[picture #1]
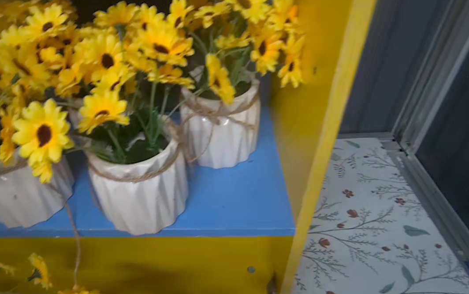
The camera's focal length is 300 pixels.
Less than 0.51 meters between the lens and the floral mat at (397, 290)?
Yes.

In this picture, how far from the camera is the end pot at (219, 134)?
I'd estimate 0.324 meters.

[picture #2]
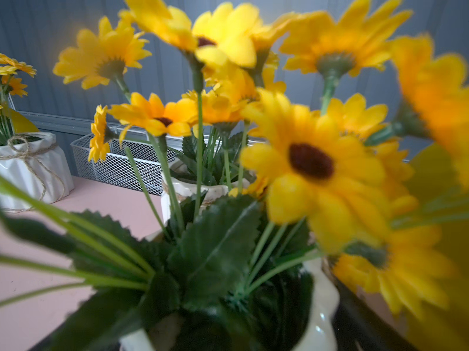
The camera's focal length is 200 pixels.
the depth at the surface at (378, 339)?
Roughly 0.053 meters.

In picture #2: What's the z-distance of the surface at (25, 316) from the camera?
The camera is 0.139 meters from the surface at (25, 316).

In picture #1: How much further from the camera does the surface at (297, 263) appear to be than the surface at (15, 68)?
0.126 meters, approximately.

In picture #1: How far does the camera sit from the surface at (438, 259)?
About 0.437 meters.

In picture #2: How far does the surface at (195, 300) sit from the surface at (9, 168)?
They're about 0.309 meters apart.

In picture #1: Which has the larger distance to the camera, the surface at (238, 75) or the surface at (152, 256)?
The surface at (152, 256), it's more distant.

